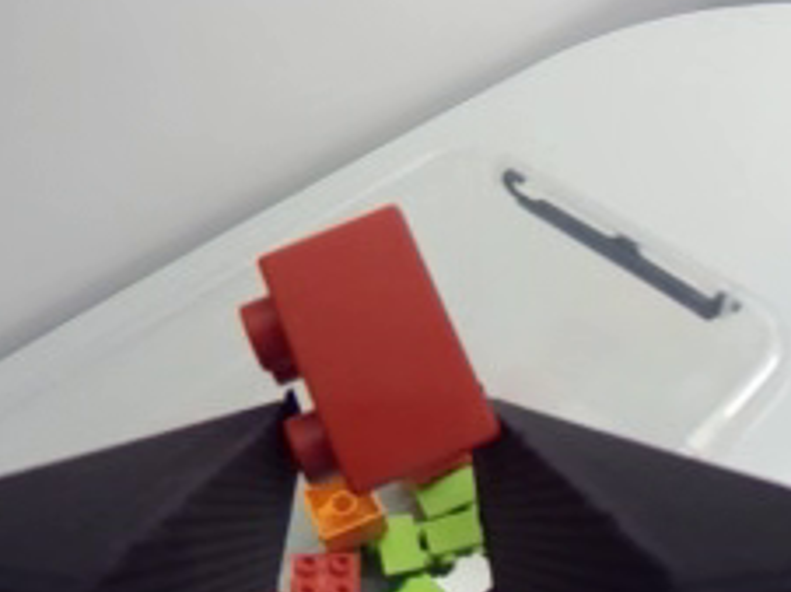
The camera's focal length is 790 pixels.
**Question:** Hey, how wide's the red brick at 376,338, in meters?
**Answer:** ~0.019 m.

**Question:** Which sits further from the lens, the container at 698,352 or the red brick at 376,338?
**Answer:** The container.

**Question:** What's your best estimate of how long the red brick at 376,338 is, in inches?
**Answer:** ~1.3 in.

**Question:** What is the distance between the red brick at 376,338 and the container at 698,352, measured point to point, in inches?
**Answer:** ~9.4 in.

